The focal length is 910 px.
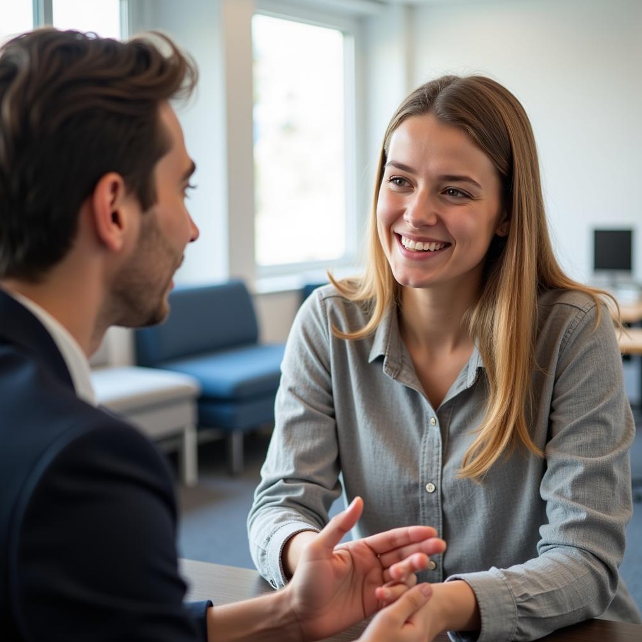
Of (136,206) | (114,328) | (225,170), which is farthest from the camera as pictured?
(225,170)

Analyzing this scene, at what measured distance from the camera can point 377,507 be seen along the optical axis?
1631mm

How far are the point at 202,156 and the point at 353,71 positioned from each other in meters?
2.16

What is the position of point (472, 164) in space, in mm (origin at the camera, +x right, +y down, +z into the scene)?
(262, -269, 1570)

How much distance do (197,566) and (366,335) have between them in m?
0.53

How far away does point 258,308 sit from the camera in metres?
5.86

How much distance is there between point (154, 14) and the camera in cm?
552

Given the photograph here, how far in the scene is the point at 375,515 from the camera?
1635mm

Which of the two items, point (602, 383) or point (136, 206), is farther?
point (602, 383)

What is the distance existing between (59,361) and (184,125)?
4965mm

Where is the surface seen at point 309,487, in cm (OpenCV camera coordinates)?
(-2, 29, 157)

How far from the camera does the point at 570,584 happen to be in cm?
131

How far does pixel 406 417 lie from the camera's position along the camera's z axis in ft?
5.40

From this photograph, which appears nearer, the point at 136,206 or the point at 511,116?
the point at 136,206

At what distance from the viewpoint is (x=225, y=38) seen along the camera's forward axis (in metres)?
5.37

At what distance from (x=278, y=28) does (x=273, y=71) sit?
0.32m

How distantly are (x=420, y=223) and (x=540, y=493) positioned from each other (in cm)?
50

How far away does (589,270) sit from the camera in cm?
701

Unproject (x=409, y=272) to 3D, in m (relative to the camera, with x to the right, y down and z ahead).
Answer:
(0.16, -0.09, 1.61)

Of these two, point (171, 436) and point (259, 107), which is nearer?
point (171, 436)

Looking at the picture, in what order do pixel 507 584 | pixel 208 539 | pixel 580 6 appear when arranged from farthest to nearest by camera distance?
pixel 580 6
pixel 208 539
pixel 507 584

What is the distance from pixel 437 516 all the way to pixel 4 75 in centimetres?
103

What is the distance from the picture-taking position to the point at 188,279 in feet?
18.8
